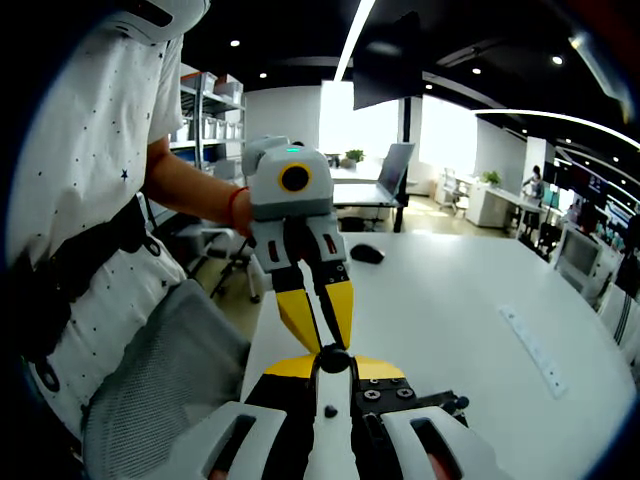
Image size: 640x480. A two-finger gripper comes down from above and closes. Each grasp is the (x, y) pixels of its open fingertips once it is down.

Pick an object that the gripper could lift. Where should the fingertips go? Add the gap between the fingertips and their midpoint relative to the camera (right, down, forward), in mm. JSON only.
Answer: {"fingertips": [[321, 398], [339, 425]], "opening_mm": 51, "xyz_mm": [0, 217, 238]}

